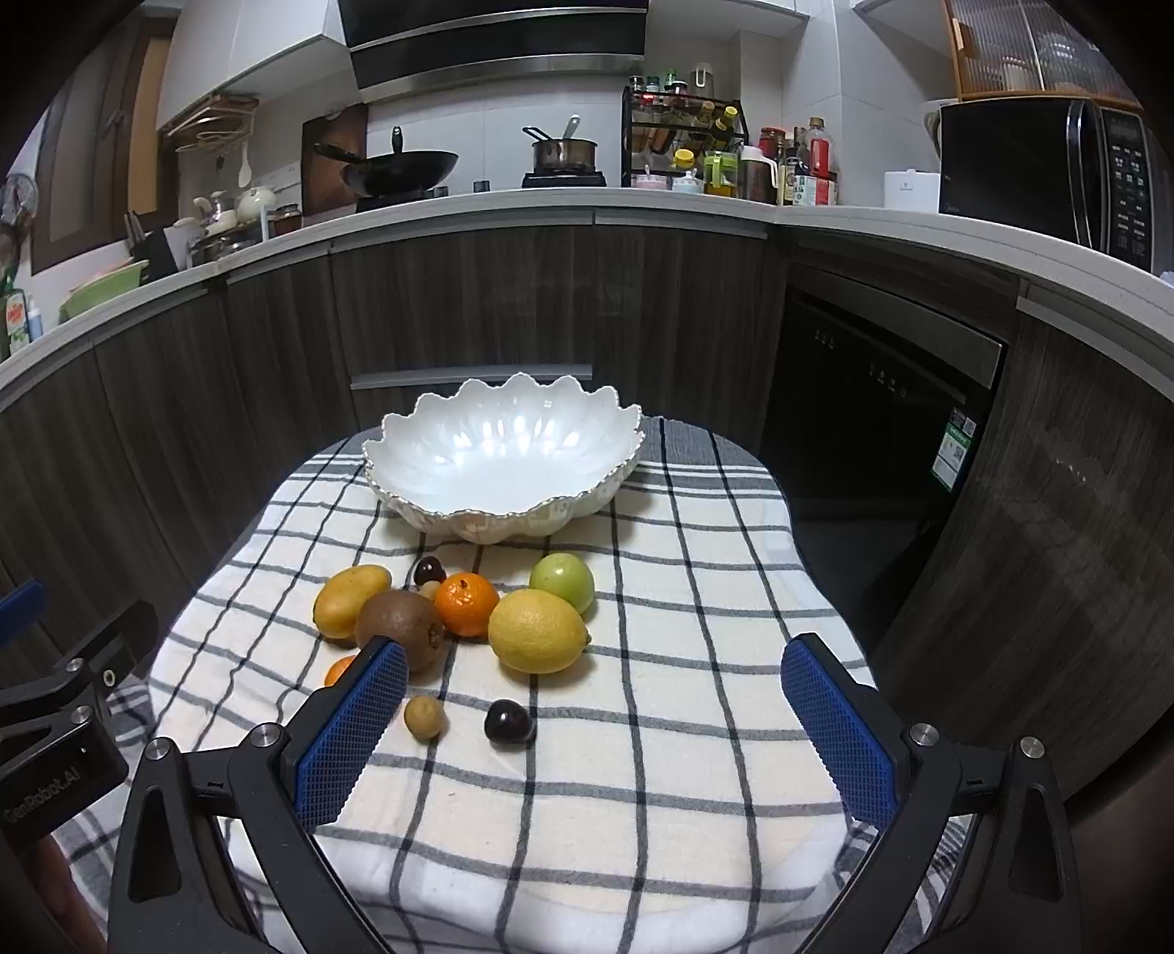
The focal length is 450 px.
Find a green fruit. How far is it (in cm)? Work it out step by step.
Location: (560, 574)
Opposite edges: (538, 563), (594, 593)
Size in the image = √((594 - 538)² + (593 - 563)²) = 64 px
Actual size ≈ 4.5 cm
Distance from the camera = focal length · actual size / size in the image = 450 · 4.5 / 64 = 31.6 cm
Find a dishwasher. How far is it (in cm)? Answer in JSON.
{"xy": [882, 389], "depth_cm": 50.7}
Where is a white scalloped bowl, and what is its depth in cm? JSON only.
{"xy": [486, 465], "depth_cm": 50.0}
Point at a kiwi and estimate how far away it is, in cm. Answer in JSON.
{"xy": [405, 617], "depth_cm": 26.4}
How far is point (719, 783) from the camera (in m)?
0.218
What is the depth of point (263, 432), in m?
1.008
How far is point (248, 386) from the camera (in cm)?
92.4
